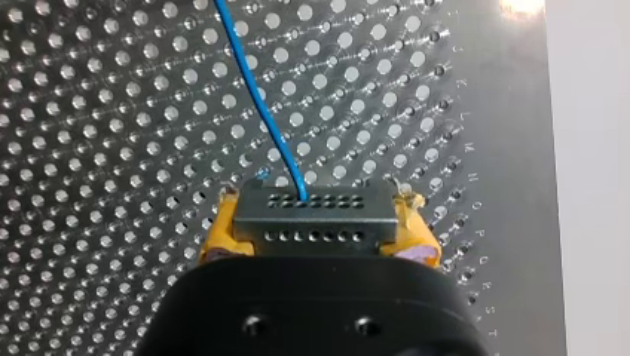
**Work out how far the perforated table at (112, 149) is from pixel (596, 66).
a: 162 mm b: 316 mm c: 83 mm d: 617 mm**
b

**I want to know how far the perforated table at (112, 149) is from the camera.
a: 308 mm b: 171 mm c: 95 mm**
a

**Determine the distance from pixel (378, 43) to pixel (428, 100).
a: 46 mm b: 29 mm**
a

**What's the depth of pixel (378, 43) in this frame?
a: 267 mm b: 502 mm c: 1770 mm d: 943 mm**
a

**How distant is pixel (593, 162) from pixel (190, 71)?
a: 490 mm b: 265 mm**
b

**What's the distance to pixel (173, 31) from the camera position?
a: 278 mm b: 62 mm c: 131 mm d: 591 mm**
a

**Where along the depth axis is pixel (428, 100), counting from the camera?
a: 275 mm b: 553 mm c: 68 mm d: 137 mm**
a

